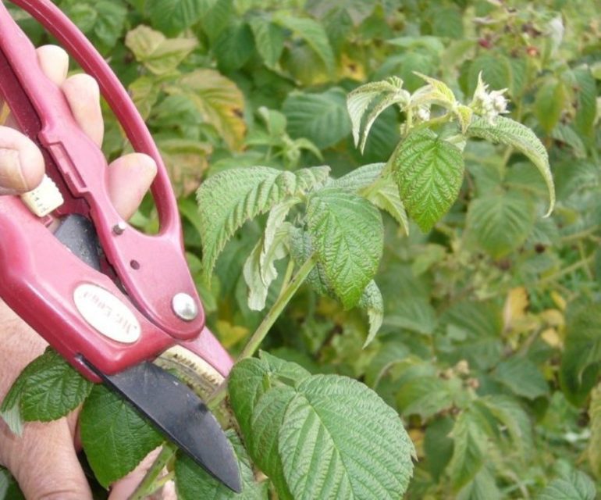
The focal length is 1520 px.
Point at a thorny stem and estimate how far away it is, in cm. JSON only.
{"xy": [222, 391], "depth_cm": 54.4}
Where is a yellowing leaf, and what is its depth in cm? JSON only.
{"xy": [215, 102], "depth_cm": 85.9}
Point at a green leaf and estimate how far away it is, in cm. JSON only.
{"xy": [245, 201], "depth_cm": 52.2}
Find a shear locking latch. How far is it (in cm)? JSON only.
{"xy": [43, 198], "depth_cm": 52.5}
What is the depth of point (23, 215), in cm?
51.6
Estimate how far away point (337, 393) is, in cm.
50.3
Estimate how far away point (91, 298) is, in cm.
51.2
